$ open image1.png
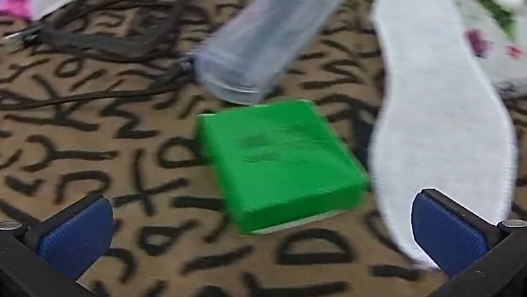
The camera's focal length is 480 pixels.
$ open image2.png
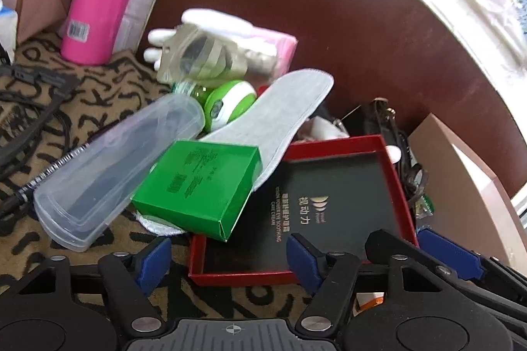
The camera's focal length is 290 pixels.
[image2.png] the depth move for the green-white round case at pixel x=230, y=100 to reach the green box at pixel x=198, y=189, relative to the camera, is closer
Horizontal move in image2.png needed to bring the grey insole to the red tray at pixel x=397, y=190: right.
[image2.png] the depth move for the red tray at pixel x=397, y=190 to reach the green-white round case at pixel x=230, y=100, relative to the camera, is farther
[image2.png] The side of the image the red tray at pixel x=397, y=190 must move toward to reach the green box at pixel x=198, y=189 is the left.
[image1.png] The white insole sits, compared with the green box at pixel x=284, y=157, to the right in the photo.
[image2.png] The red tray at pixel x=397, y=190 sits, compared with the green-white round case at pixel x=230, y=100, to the right in the photo.
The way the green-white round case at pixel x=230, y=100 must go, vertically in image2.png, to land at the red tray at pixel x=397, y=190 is down.
